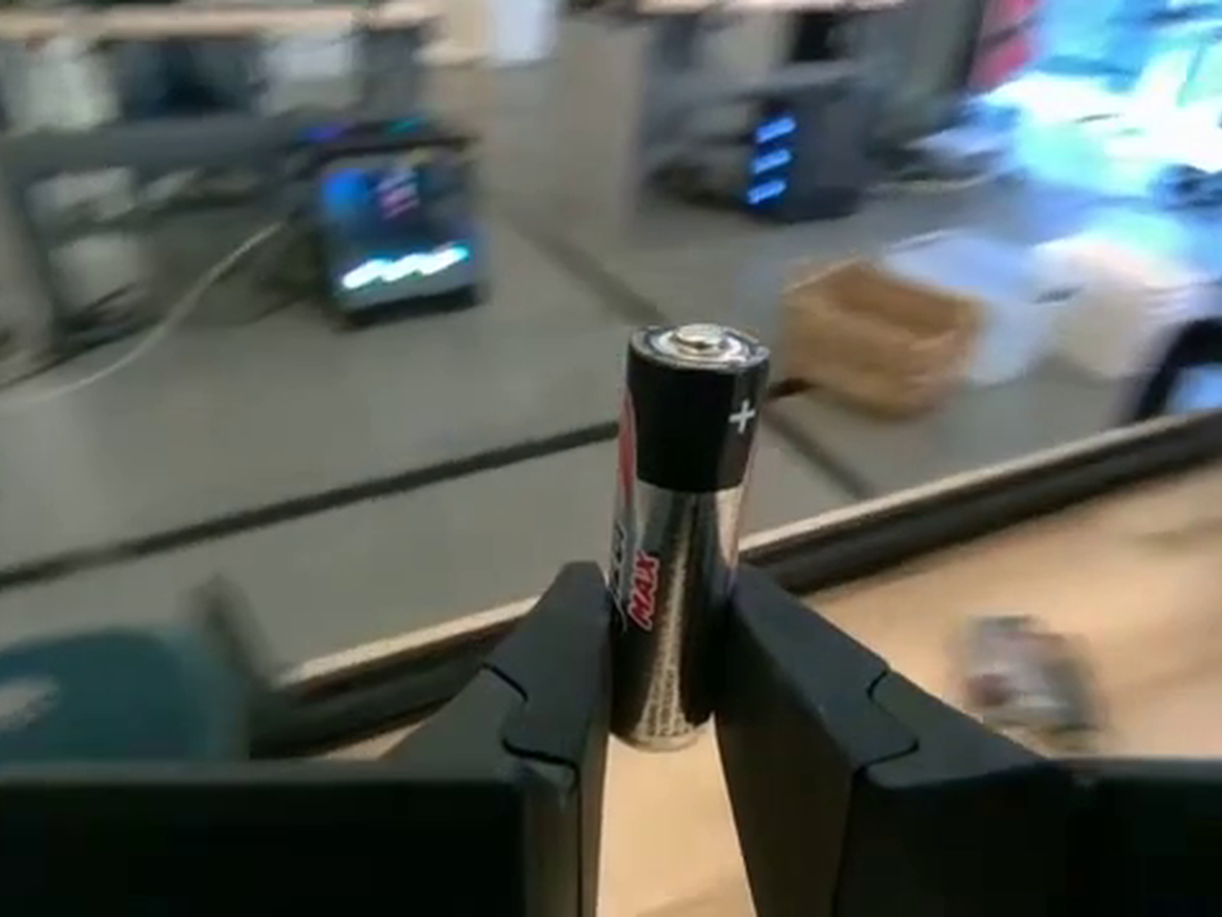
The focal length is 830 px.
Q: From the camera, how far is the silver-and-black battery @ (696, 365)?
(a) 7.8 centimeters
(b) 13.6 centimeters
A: a
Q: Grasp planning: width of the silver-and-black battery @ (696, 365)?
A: 1.3 centimeters
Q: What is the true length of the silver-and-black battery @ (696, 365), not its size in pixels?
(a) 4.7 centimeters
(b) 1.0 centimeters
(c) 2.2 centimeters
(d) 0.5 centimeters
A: a
